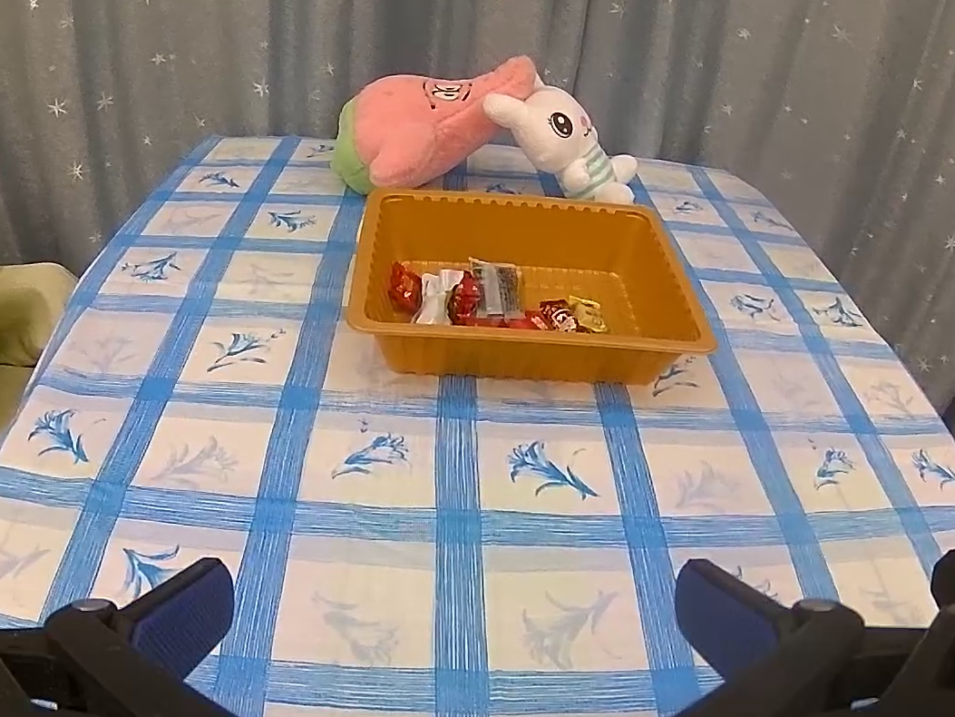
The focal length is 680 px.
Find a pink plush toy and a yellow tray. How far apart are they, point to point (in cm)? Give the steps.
Pink plush toy: pixel (405, 131), depth ≈ 66.6 cm
Yellow tray: pixel (611, 253), depth ≈ 62.8 cm
Difference in the image plane ≈ 24.5 cm
Depth difference = 66.6 − 62.8 = 3.8 cm
Total distance = √(difference in the image plane² + depth difference²) = √(24.5² + 3.8²) = 24.8 cm
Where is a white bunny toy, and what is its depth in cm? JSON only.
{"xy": [551, 126], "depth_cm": 66.0}
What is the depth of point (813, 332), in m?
0.608
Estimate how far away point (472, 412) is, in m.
0.491
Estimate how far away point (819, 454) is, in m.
0.482
